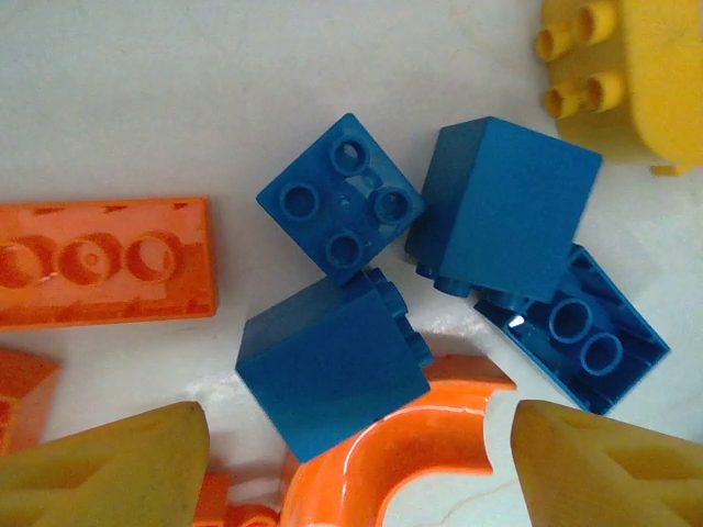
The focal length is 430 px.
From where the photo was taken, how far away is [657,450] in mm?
70

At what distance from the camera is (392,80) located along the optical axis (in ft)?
0.399

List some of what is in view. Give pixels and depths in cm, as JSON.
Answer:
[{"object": "orange arch", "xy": [423, 433], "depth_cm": 13.6}, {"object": "bench", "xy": [132, 100], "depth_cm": 11.2}]

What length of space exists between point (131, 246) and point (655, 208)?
162mm

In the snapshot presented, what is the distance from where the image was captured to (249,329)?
0.121 m

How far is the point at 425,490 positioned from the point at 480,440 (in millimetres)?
31

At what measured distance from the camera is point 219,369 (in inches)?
5.19

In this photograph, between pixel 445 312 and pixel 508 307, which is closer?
pixel 508 307

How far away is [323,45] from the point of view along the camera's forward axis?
117 mm

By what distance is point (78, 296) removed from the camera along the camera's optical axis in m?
0.113

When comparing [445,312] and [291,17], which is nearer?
[291,17]

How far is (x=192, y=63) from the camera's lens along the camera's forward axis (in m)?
0.113

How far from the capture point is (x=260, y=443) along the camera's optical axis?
0.139 m

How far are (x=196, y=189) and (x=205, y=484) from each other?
0.088m

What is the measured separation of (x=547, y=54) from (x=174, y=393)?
0.148m

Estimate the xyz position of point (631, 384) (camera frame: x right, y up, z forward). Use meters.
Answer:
(0.084, -0.037, 0.129)

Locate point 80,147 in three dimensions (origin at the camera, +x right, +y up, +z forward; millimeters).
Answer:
(-72, 30, 113)
